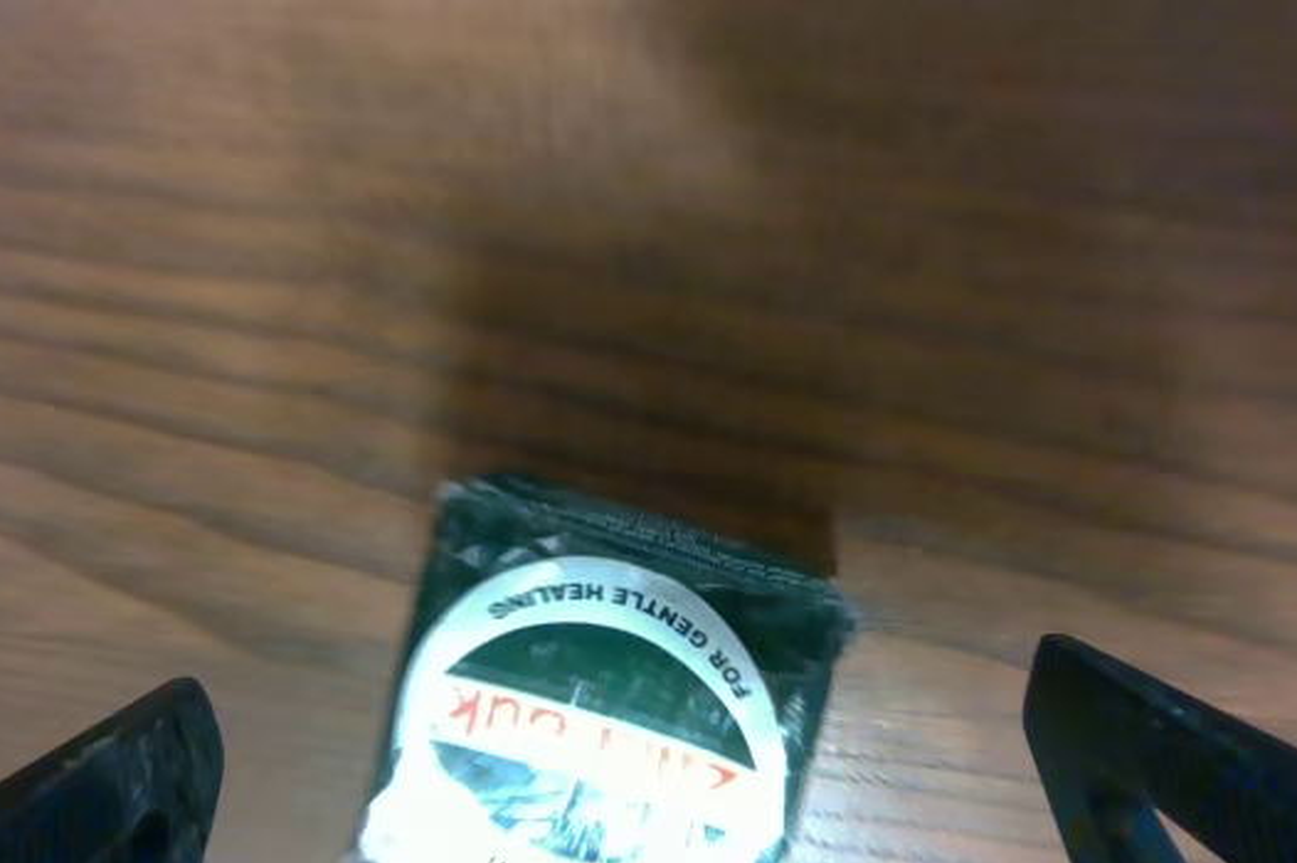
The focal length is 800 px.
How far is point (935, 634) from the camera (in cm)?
13.2
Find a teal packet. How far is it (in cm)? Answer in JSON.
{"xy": [625, 644], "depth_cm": 11.4}
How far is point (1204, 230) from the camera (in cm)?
12.6
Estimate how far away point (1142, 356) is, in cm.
12.7
